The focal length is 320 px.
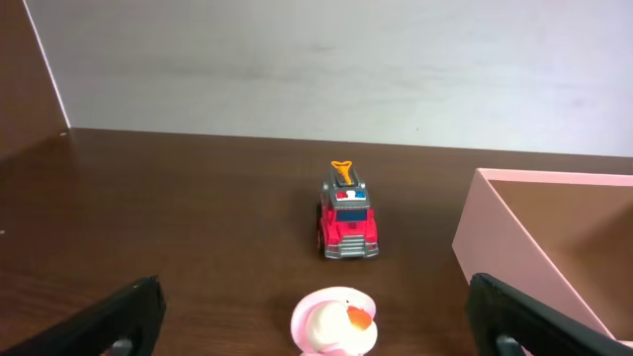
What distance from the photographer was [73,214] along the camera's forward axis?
0.41m

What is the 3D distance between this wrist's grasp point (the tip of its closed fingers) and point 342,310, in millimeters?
153

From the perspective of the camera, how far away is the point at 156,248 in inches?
13.95

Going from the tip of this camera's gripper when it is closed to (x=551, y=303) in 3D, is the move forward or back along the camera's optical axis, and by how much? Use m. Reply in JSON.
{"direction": "forward", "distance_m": 0.112}

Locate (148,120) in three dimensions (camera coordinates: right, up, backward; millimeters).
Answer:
(-339, 118, -641)

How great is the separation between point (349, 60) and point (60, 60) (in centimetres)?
54.1

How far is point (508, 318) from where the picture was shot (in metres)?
0.08

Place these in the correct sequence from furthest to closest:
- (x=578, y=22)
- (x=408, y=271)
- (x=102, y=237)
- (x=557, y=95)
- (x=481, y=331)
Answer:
(x=557, y=95), (x=578, y=22), (x=102, y=237), (x=408, y=271), (x=481, y=331)

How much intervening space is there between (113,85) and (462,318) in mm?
688

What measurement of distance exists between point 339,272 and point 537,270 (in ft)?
0.57

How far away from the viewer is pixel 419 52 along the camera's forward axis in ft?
1.77

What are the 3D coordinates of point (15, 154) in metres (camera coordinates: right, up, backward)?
(-0.524, 0.042, -0.551)

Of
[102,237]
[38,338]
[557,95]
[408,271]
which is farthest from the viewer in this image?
[557,95]

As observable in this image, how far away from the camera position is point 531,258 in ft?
0.76

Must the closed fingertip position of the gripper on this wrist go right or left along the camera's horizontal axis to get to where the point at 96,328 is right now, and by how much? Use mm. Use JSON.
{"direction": "left", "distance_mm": 46}

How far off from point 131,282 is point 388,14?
1.684ft

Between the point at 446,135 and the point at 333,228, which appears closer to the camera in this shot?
the point at 333,228

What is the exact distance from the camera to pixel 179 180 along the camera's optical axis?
485 mm

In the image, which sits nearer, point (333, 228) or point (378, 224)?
point (333, 228)

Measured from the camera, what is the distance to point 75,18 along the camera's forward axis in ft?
1.84

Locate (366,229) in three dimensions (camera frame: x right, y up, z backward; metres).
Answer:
(0.051, -0.054, -0.337)

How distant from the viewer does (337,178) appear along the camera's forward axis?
36.1 cm

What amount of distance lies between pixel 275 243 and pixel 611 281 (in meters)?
0.35

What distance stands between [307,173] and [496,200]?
290 mm

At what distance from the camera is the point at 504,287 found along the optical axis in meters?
0.08

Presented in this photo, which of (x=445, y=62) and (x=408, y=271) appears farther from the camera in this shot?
(x=445, y=62)

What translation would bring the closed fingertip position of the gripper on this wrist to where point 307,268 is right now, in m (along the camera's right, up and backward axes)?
(-0.010, -0.060, -0.239)
